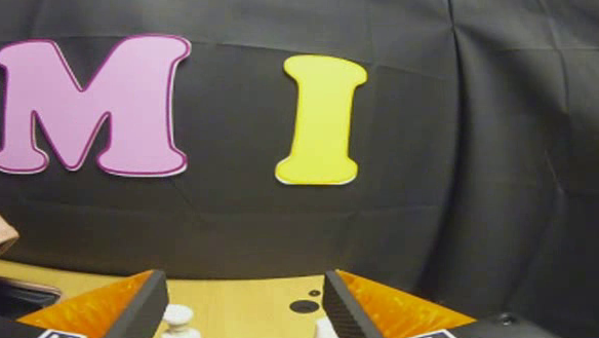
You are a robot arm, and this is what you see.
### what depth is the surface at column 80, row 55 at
Estimated at 17.6 in.

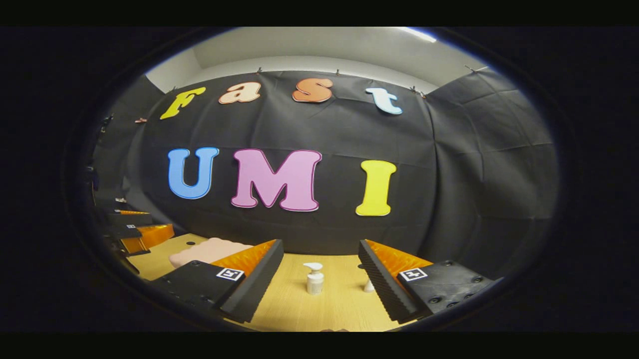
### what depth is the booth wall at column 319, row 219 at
Estimated at 26.2 in.

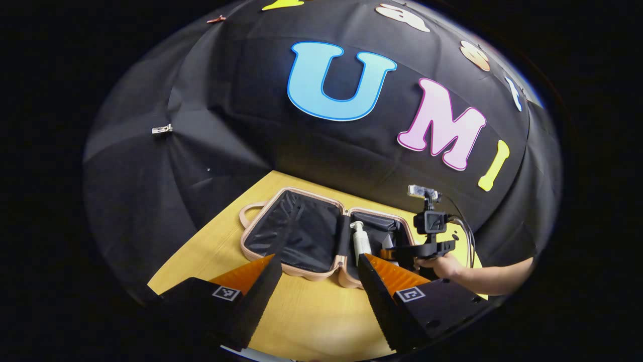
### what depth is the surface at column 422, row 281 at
Estimated at 3.0 in.

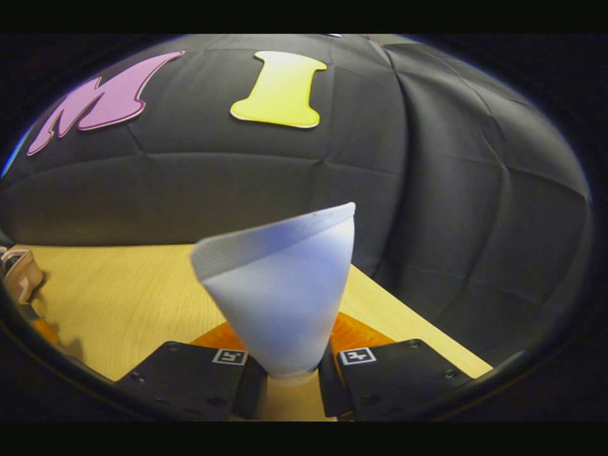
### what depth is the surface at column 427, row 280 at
Estimated at 20.4 in.

